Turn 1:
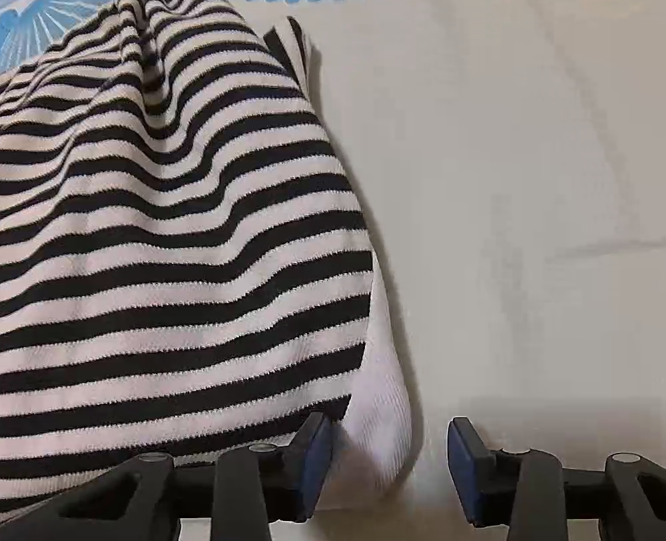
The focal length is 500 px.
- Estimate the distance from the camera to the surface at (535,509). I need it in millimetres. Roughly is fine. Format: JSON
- {"value_mm": 68}
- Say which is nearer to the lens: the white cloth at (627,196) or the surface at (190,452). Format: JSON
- {"value": "surface at (190,452)"}
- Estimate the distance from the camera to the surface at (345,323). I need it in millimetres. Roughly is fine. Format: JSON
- {"value_mm": 184}
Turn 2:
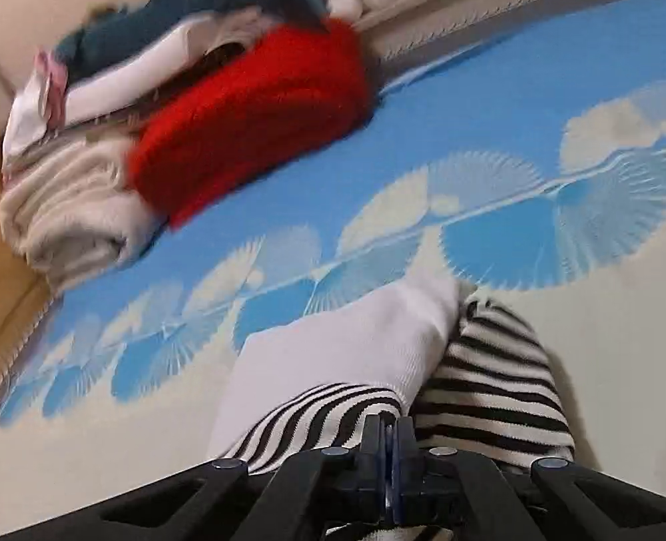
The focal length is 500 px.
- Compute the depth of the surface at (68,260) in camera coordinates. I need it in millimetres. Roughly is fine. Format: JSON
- {"value_mm": 1339}
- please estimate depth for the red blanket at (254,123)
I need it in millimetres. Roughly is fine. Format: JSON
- {"value_mm": 1002}
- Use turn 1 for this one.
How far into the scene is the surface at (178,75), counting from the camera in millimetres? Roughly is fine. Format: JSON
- {"value_mm": 221}
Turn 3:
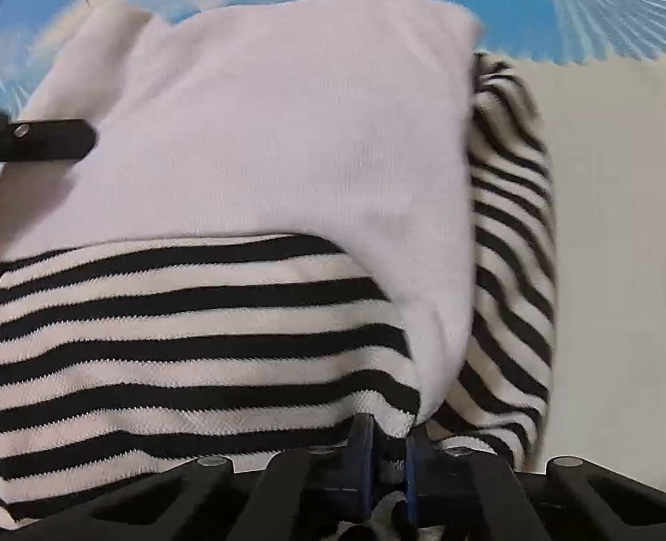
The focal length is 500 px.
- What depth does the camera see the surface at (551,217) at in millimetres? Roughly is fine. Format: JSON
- {"value_mm": 211}
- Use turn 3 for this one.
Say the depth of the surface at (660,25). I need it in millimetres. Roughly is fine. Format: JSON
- {"value_mm": 275}
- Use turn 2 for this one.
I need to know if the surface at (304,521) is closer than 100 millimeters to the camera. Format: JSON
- {"value": true}
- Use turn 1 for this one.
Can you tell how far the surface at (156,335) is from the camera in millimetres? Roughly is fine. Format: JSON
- {"value_mm": 181}
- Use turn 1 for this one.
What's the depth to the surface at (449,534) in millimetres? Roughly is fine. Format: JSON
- {"value_mm": 168}
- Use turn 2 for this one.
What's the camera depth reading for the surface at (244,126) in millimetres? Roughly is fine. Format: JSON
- {"value_mm": 1007}
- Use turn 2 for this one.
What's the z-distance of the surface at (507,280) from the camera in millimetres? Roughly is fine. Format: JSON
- {"value_mm": 426}
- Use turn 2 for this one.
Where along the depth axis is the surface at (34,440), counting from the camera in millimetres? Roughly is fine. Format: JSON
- {"value_mm": 794}
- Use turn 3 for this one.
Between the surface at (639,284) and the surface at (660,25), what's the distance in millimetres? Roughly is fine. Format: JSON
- {"value_mm": 227}
